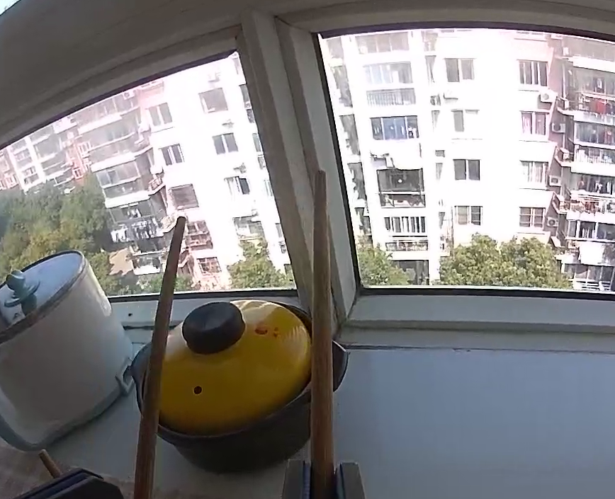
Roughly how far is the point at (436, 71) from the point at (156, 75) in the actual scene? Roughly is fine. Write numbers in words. two hundred sixty-six millimetres
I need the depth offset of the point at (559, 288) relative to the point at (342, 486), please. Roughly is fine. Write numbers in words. three hundred thirty-seven millimetres
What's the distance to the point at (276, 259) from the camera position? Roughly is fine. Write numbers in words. five hundred eleven millimetres
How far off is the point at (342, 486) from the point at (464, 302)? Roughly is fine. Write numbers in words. three hundred ninety-four millimetres
